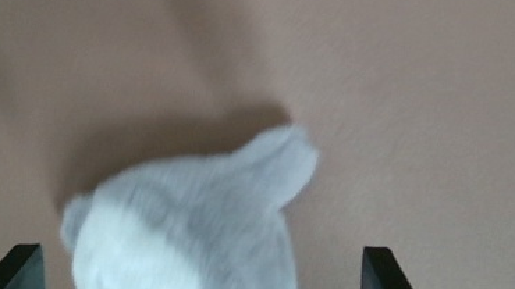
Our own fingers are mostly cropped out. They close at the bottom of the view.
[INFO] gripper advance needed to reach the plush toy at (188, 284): 0.014 m.
